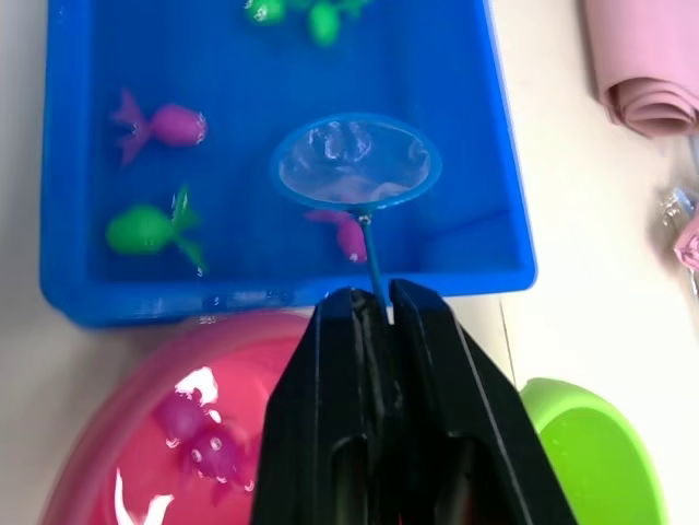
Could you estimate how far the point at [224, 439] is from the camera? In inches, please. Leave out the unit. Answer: 7.3
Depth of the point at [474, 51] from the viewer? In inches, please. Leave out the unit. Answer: 9.2
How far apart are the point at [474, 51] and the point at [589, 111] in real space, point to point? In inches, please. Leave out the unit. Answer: 10.7
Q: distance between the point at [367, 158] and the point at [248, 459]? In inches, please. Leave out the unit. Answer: 5.7
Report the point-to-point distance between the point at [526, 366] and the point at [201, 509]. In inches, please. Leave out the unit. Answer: 9.3
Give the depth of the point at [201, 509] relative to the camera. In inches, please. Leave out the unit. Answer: 7.2
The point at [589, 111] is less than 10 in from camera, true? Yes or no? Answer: No.
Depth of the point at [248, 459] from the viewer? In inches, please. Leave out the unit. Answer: 7.3
